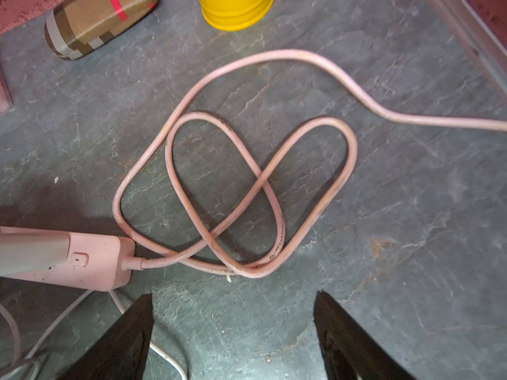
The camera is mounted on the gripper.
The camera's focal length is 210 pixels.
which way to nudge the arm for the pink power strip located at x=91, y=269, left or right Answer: left
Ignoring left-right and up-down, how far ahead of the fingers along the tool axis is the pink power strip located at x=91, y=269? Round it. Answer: 3in
